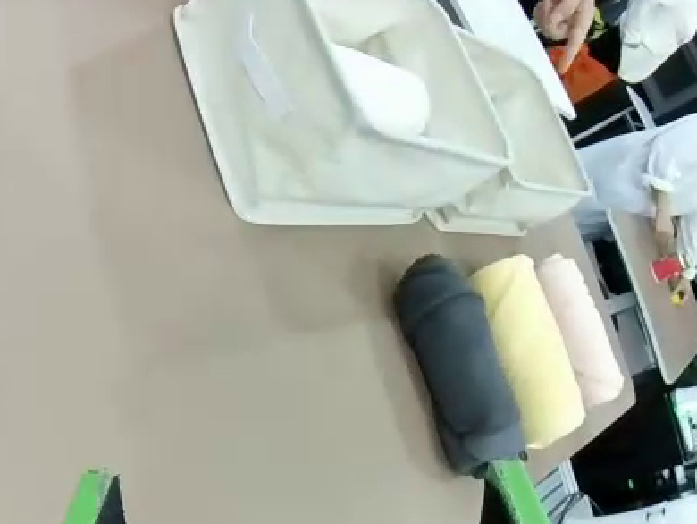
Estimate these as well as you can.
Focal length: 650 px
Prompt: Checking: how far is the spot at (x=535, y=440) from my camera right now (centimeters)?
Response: 69.7 centimeters

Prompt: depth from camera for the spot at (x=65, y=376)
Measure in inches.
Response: 13.5 inches

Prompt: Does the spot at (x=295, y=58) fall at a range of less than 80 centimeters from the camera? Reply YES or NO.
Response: YES

